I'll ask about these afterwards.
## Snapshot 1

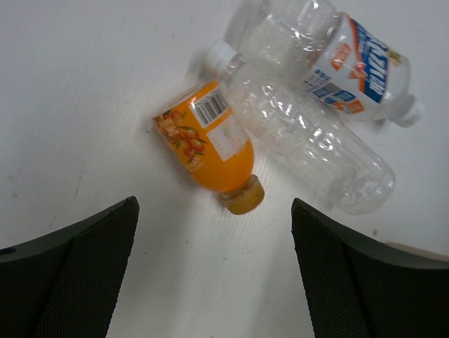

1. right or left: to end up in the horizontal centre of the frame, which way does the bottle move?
left
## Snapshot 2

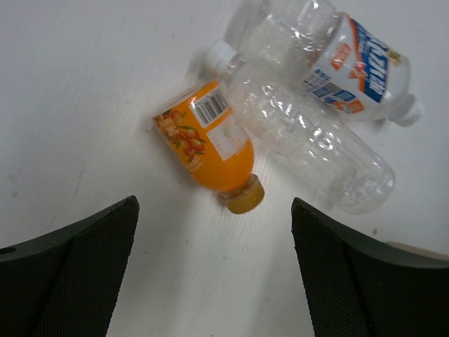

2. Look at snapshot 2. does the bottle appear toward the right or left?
right
